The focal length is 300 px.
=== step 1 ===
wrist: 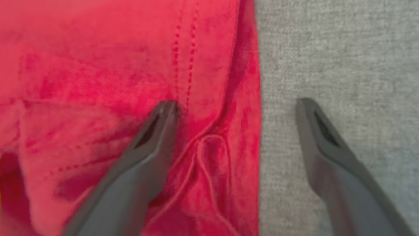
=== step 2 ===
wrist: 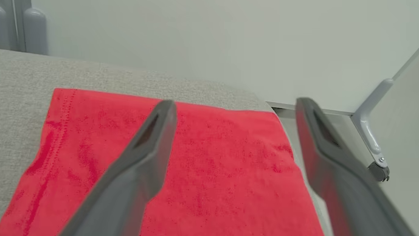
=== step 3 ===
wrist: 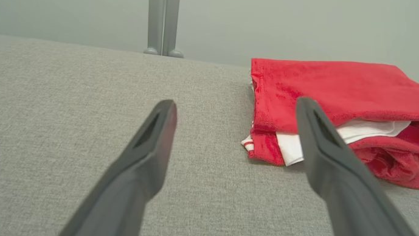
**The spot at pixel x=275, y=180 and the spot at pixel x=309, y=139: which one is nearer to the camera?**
spot at pixel x=309, y=139

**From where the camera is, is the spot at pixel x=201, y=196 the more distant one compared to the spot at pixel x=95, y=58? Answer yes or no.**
No

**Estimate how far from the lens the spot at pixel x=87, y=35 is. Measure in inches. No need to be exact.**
30

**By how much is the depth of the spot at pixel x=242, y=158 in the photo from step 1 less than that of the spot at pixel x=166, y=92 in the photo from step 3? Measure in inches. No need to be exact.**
11

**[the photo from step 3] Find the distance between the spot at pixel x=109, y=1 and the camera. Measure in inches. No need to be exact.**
28

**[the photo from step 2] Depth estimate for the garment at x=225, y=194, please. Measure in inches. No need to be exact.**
8

